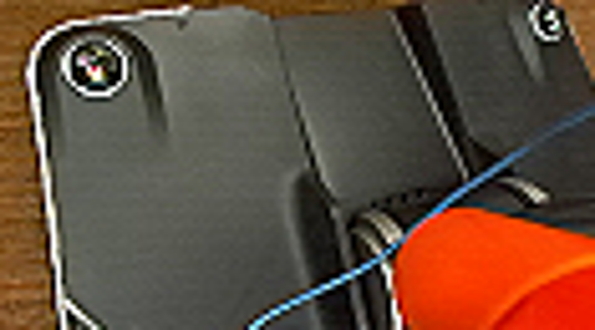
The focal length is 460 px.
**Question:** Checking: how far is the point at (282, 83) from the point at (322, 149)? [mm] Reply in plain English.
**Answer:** Best guess: 83 millimeters.

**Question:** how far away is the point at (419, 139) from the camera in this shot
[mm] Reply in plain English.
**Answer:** Depth: 527 millimeters.

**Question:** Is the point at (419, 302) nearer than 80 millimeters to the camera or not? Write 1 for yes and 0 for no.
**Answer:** 0

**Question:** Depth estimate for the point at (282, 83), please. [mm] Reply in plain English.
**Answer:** I'd say 467 millimeters.

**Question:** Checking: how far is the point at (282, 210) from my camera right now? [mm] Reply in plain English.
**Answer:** The camera is 425 millimeters from the point at (282, 210).

